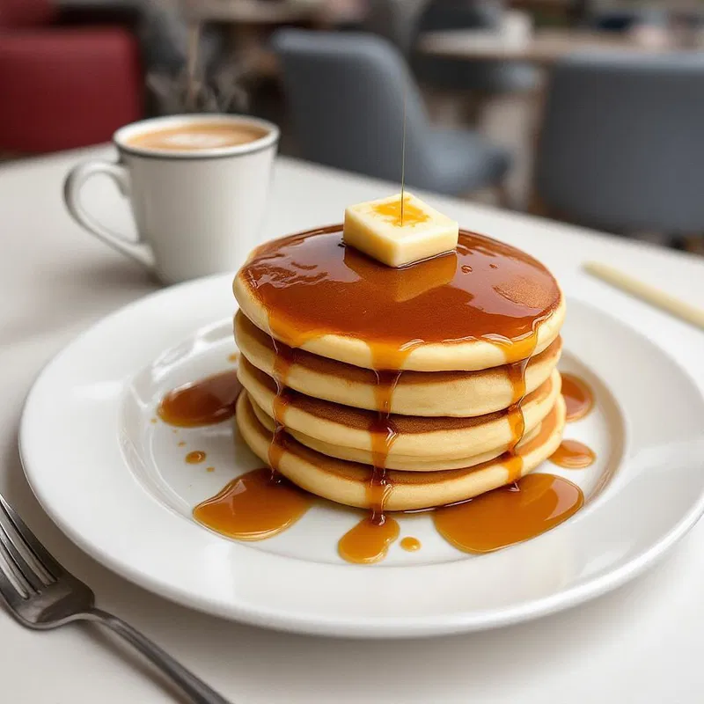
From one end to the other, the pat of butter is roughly 4.3 centimeters.
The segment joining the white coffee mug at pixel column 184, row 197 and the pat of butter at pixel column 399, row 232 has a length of 16.0 centimeters.
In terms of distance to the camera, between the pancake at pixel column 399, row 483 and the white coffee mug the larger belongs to the white coffee mug.
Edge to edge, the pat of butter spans 2.8 centimeters.
